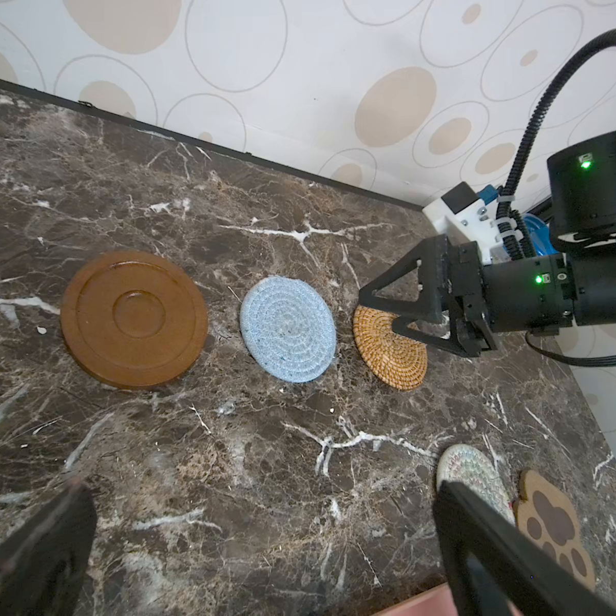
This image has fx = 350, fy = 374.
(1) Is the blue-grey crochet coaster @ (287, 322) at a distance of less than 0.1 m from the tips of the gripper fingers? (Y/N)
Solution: N
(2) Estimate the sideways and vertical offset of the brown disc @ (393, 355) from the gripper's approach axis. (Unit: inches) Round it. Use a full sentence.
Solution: To center the brown disc @ (393, 355) on the tool axis, the gripper moves 6 in to the right and 5 in down.
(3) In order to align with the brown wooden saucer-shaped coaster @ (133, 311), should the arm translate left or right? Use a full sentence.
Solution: With respect to the fingers, the brown wooden saucer-shaped coaster @ (133, 311) is located on the left.
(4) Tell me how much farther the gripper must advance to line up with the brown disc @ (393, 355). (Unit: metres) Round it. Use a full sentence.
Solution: The along-axis distance from the fingertips to the brown disc @ (393, 355) works out to 0.26 m.
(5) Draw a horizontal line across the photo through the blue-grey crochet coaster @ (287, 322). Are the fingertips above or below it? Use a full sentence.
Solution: The fingertips appear below the blue-grey crochet coaster @ (287, 322) in the photo.
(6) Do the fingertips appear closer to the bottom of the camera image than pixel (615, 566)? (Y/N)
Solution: N.
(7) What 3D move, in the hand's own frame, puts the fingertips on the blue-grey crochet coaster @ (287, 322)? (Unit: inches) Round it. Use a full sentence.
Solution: In the gripper's frame, the offset from the fingertips to the blue-grey crochet coaster @ (287, 322) is 1 in to the right, 3 in down and 9 in forward.
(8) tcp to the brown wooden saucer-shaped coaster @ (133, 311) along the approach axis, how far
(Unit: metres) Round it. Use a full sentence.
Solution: The gripper's remaining advance to be level with the brown wooden saucer-shaped coaster @ (133, 311) is 0.18 m.
